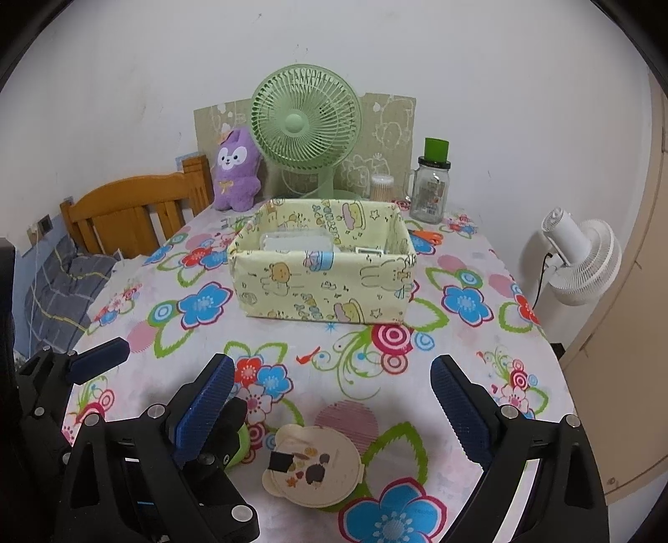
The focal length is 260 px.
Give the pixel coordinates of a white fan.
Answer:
(585, 259)

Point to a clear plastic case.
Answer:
[296, 241]

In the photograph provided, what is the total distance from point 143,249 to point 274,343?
34.32 inches

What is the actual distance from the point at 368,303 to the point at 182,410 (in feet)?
0.74

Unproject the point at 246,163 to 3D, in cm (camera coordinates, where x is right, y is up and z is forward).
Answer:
(-20.5, 29.6, 54.7)

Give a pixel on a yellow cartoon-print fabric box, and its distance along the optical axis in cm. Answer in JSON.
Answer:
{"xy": [321, 287], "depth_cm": 26.6}

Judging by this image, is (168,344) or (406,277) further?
(168,344)

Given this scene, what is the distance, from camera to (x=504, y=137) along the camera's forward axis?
49.0 centimetres

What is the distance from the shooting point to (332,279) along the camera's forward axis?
0.26 meters

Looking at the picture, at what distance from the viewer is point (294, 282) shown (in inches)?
10.30

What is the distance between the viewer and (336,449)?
0.18 meters

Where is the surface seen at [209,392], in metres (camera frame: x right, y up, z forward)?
(-0.047, -0.040, 0.084)

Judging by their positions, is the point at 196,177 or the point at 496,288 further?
the point at 196,177

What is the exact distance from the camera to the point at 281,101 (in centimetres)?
35.2

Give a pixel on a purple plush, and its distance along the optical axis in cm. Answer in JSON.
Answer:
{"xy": [235, 176], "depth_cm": 55.2}

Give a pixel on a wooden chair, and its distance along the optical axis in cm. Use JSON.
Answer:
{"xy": [133, 213], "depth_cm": 70.0}

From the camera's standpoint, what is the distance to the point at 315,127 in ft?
1.22

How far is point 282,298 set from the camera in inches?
10.94

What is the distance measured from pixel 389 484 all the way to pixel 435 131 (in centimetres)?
69.7

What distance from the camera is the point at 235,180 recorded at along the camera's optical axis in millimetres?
556

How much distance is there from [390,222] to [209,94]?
61.8cm

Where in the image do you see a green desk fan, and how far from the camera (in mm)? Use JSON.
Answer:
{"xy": [307, 125], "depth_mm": 369}
